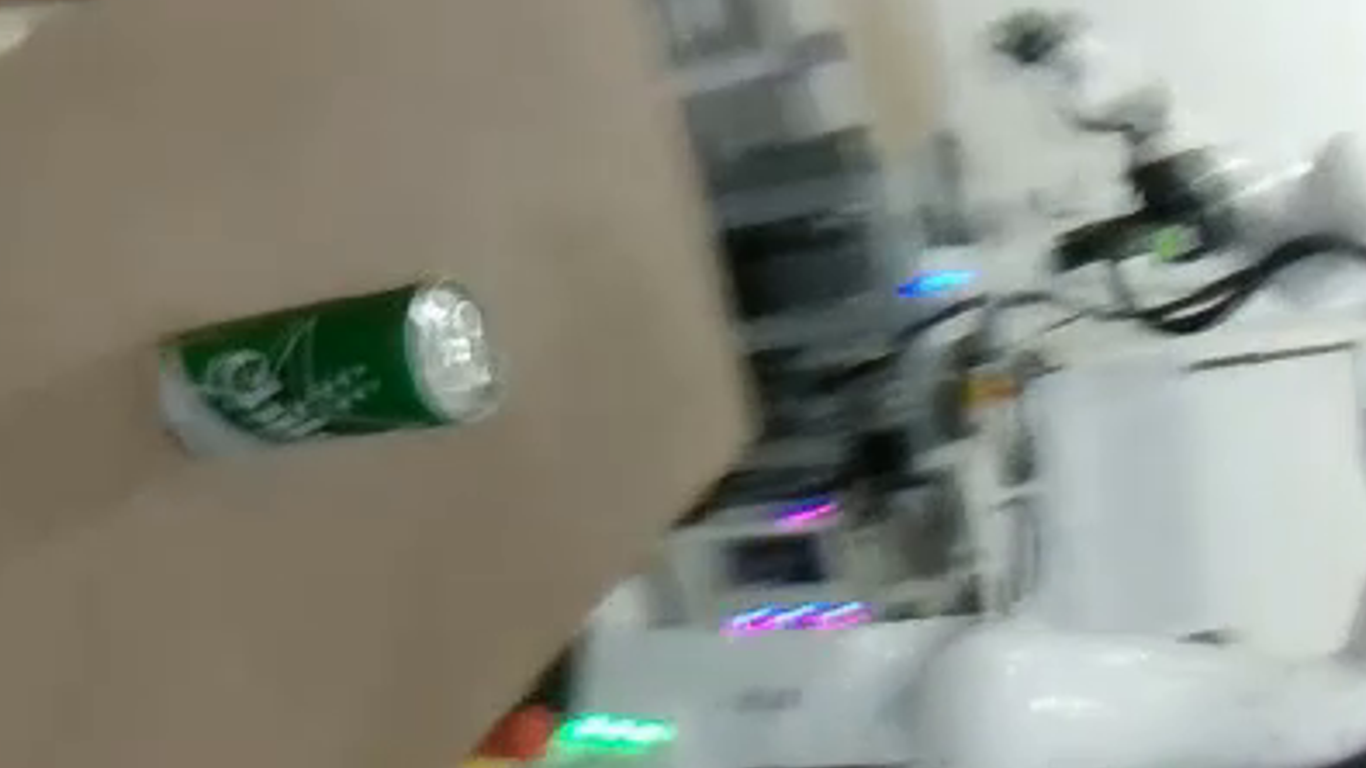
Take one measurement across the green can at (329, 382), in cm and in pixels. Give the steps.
Physical size ≈ 5.0 cm
Edge pixels: (317, 305), (339, 438)
Apparent size = √((339 − 317)² + (438 − 305)²) = 135 px
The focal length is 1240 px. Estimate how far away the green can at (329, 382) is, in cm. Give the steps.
Depth = focal length × physical size / apparent size = 1240 × 5.0 / 135 = 45.9 cm
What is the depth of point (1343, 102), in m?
3.38
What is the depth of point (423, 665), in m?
0.63
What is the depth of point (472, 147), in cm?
69.4
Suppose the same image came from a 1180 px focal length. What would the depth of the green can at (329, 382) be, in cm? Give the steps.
Depth = focal length × physical size / apparent size = 1180 × 5.0 / 135 = 43.7 cm
